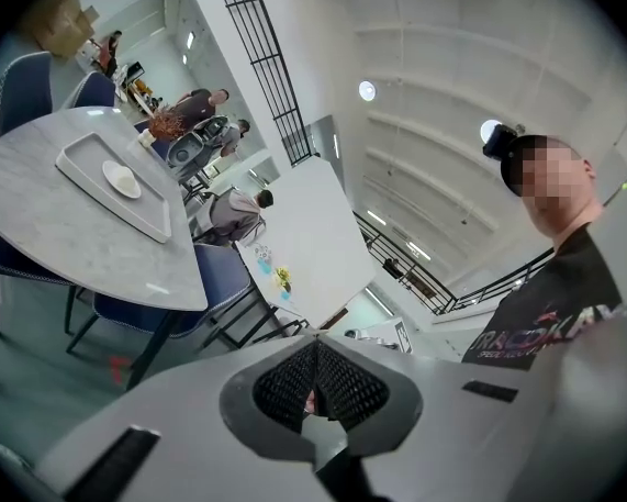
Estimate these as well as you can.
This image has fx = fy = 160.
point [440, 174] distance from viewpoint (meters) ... 3.892
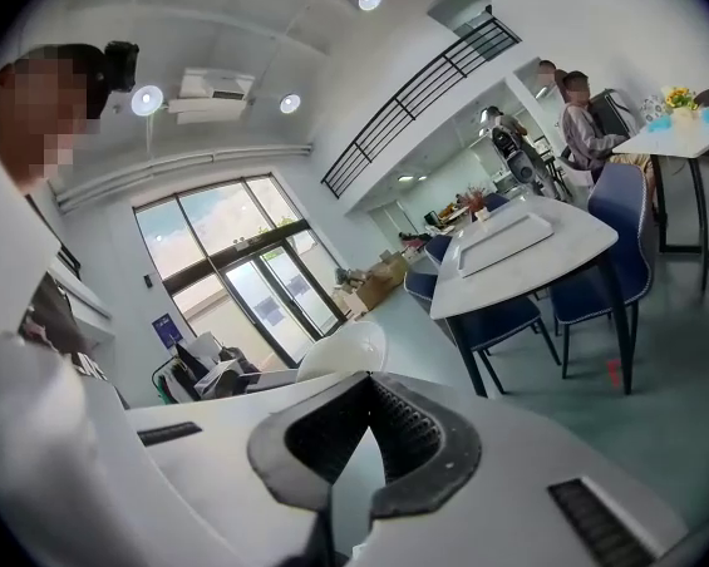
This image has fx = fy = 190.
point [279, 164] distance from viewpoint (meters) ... 4.356
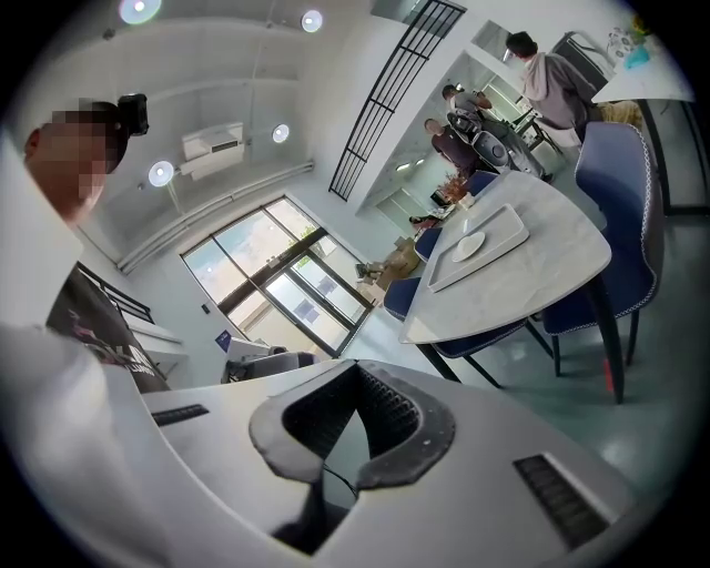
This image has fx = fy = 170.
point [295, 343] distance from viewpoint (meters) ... 3.384
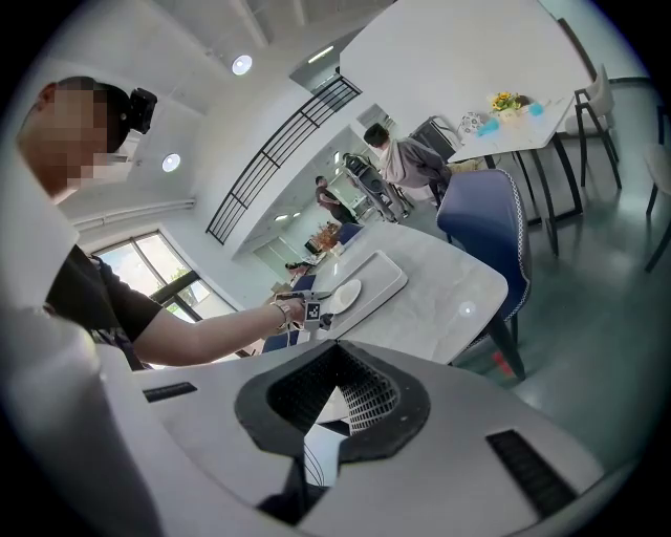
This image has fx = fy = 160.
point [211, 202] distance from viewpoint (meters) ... 3.818
